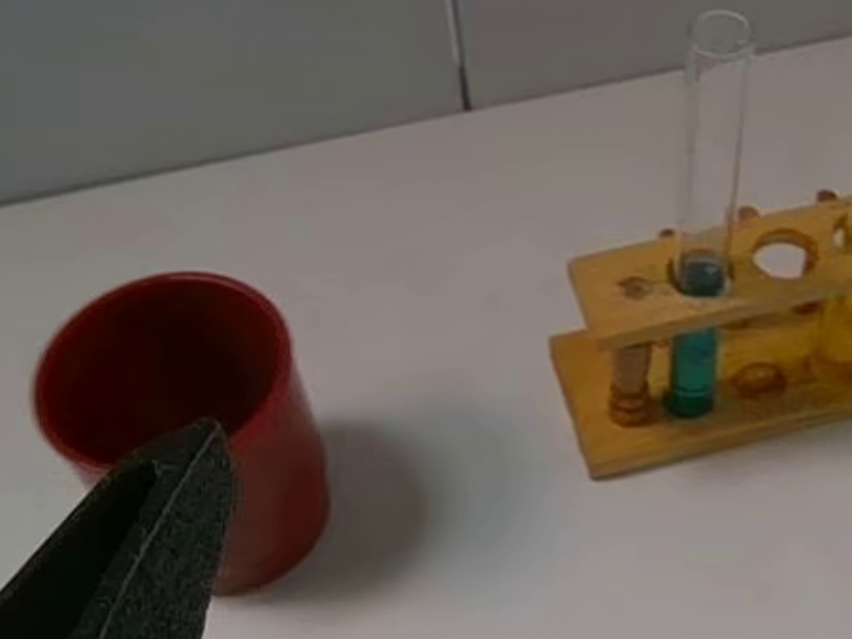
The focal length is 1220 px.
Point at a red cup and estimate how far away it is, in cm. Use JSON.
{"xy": [174, 351], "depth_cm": 42.8}
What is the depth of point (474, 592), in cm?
44.4
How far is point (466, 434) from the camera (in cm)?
48.2
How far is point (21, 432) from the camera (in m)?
0.48
